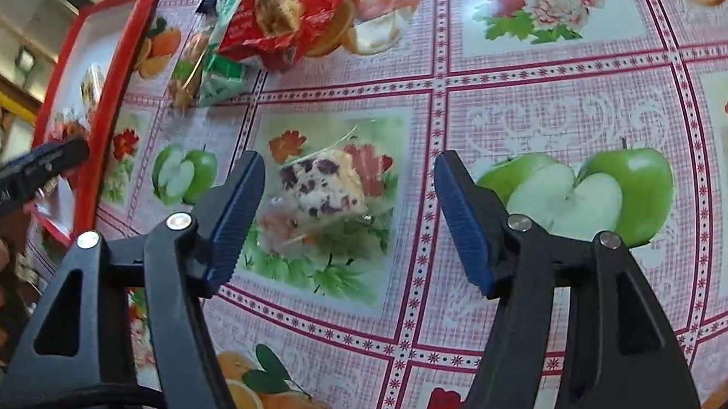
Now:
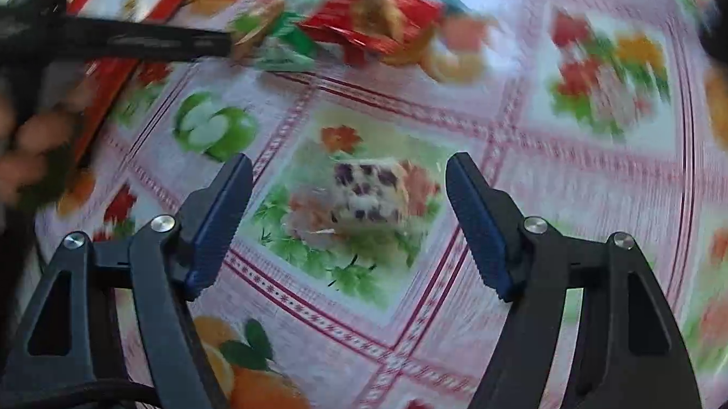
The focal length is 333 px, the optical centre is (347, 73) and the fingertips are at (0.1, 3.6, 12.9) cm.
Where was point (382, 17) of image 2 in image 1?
[279, 15]
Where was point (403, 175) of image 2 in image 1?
[346, 160]
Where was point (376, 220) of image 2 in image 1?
[330, 212]
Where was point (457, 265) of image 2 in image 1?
[433, 235]
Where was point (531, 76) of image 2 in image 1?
[456, 13]
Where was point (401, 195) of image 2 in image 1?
[349, 180]
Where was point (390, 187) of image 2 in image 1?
[333, 175]
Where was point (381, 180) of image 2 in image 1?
[322, 171]
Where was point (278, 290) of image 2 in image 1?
[273, 310]
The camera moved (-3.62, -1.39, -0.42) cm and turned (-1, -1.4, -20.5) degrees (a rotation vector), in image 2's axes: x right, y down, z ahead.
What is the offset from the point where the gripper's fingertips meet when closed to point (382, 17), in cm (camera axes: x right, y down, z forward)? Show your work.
Same point in image 1: (279, 15)
Lens distortion: small
Without the rotation = (279, 15) rotated by (1, 1.4, 20.5) degrees = (313, -9)
Disparity in x = 313 - 382 = -69 px
Pixels from centre = 313 - 347 = -34 px
Depth = (focal length * move right - pixels from centre * move ahead) / disparity = (333 * (-3.62) - (-34) * (-0.42)) / (-69) = (-1205.46 - 14.28) / (-69) = -1219.74 / (-69) = 17.7 cm
Right of the camera = (x - centre x) * depth / focal length = (382 - 347) * 17.7 / 333 = 1.9 cm
Down from the camera = (y - centre y) * depth / focal length = (17 - 73) * 17.7 / 333 = -3.0 cm
Offset = (right, down, depth) - fingertips = (1.9, -3.0, 17.7) - (0.1, 3.6, 12.9) = (1.8, -6.6, 4.8) cm
Between the fingers? no
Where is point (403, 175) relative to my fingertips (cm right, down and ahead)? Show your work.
Same point in image 1: (346, 160)
Lens distortion: small
Without the rotation = (346, 160) rotated by (1, 1.4, 20.5) degrees = (325, 149)
Disparity in x = 325 - 403 = -78 px
Pixels from centre = 325 - 347 = -22 px
Depth = (focal length * move right - pixels from centre * move ahead) / disparity = (333 * (-3.62) - (-22) * (-0.42)) / (-78) = (-1205.46 - 9.24) / (-78) = -1214.7 / (-78) = 15.6 cm
Right of the camera: about 2.7 cm
Down from the camera: about 5.0 cm
Offset = (right, down, depth) - fingertips = (2.7, 5.0, 15.6) - (0.1, 3.6, 12.9) = (2.6, 1.4, 2.7) cm
Between the fingers? no
